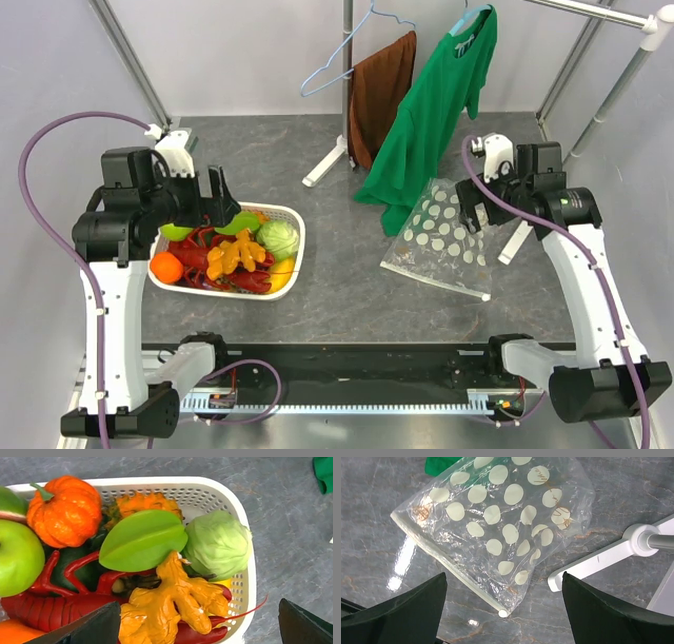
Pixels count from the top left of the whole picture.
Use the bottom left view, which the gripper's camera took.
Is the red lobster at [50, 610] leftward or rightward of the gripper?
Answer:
Left.
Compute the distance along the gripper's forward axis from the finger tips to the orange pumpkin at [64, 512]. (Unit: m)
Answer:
0.147 metres.
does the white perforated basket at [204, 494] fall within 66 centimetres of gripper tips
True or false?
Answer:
True.
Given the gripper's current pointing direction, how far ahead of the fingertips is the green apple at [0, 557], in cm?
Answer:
9.7 centimetres.
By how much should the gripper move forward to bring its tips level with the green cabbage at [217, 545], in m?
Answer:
0.143 metres.
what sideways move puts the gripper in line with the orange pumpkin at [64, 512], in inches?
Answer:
5.5 inches left.
